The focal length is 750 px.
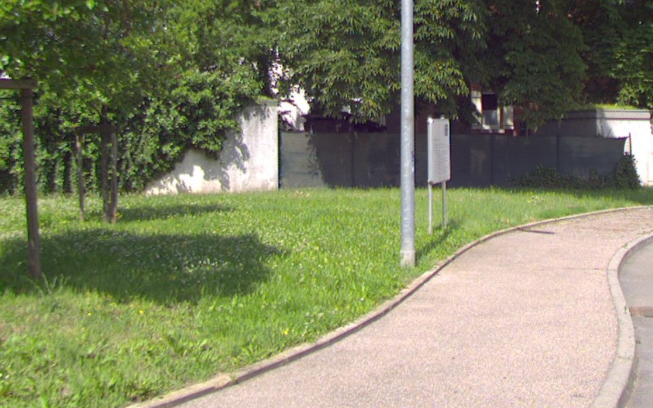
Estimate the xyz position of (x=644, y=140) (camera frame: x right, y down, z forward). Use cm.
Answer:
(1004, -191, 2327)

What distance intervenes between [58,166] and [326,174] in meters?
6.45

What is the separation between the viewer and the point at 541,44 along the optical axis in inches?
759

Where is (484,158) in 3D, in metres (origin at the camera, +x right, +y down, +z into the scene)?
(4.28, -1.20, 20.18)

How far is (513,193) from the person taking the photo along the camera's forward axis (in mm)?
16807

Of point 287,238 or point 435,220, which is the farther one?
point 435,220

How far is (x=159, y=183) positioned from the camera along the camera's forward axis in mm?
18588

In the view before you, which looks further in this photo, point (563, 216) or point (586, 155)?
point (586, 155)

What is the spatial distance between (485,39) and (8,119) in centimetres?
1131

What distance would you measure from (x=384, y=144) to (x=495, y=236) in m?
8.48

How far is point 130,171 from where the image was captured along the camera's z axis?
1818 centimetres

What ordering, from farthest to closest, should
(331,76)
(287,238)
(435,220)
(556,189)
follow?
(556,189) > (331,76) > (435,220) > (287,238)

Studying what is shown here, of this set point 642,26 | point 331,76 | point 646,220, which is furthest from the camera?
point 642,26

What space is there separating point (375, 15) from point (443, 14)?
1623 mm

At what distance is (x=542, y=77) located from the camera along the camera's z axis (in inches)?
733

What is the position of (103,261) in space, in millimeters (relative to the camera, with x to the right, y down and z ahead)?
(-2132, 516, 7405)

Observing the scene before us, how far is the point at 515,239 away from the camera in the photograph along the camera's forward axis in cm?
1122

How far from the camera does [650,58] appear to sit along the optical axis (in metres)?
23.3

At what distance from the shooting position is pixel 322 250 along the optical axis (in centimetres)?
893

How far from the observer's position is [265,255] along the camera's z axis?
7977 millimetres

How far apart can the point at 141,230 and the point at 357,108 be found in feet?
28.3

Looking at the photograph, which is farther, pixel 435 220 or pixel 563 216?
pixel 563 216

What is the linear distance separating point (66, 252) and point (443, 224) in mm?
5752
